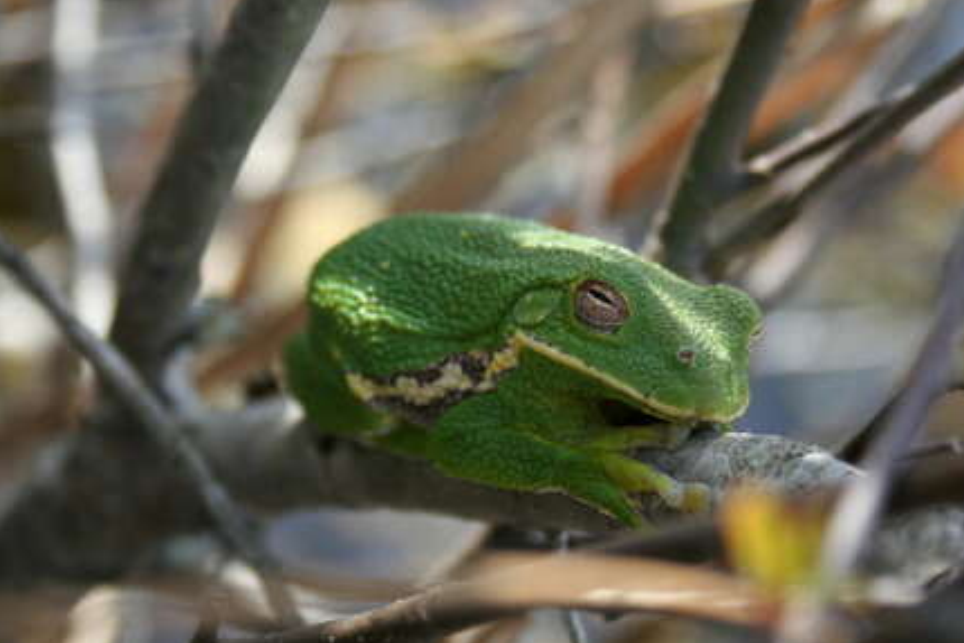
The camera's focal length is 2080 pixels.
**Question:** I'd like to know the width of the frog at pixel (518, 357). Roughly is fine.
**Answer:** approximately 2 cm

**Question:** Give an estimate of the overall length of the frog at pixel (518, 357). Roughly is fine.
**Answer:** approximately 4 cm

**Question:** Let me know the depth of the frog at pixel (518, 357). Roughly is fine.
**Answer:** approximately 18 cm

